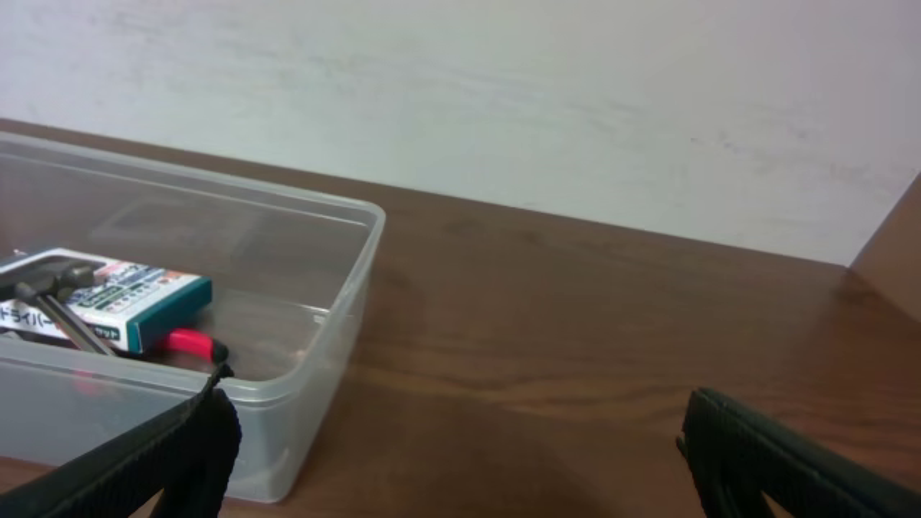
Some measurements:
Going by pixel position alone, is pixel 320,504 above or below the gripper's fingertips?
Below

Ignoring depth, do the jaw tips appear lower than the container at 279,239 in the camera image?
Yes

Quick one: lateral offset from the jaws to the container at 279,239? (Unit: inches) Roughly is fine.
Left: 5 inches

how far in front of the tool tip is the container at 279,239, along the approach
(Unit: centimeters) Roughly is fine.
25 centimeters

